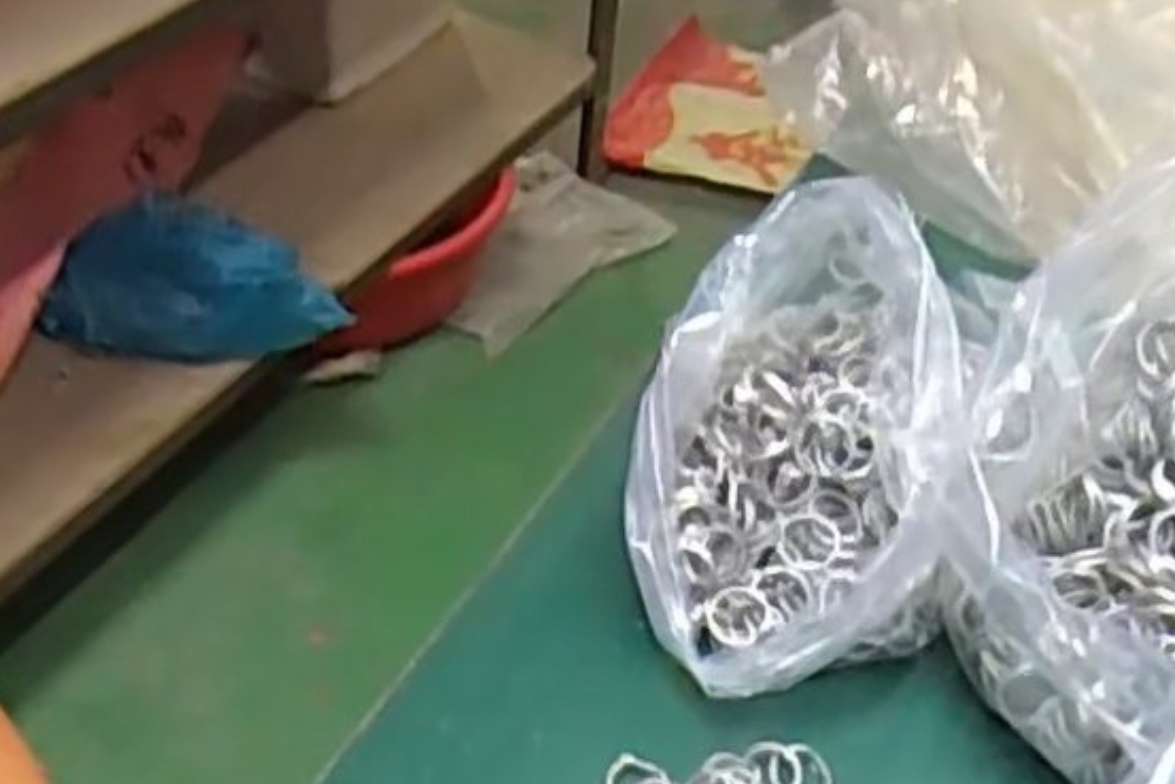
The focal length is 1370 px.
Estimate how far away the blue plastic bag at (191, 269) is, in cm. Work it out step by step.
Edge pixels: (48, 289), (349, 323)
True size ~ 29.2 cm
Size in pixels = sqrt((349 - 48)**2 + (323 - 289)**2) = 303 px
Depth = focal length * true size / size in pixels = 1370 * 29.2 / 303 = 132.0 cm
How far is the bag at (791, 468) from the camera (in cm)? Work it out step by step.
Edge pixels: (821, 179), (767, 694)
True size ~ 17.5 cm
Size in pixels = sqrt((821 - 767)**2 + (694 - 179)**2) = 518 px
Depth = focal length * true size / size in pixels = 1370 * 17.5 / 518 = 46.3 cm
